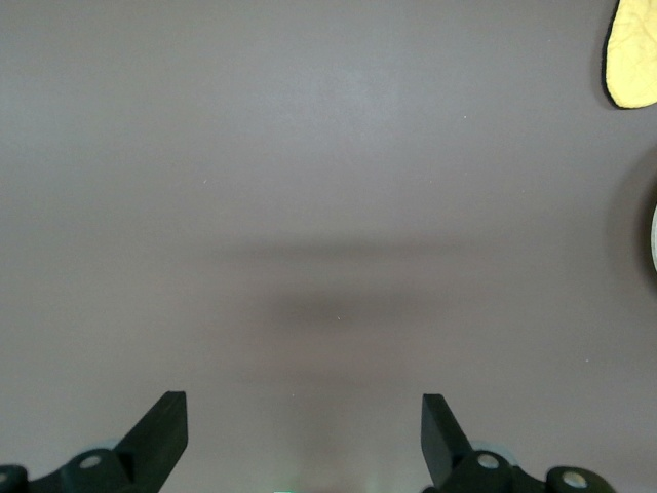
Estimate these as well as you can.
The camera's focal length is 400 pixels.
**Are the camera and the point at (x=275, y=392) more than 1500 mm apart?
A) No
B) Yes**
A

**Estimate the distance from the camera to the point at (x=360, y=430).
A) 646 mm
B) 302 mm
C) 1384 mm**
A

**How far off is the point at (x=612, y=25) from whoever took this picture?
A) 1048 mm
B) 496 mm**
B

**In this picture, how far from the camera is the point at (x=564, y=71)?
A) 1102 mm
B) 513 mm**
B

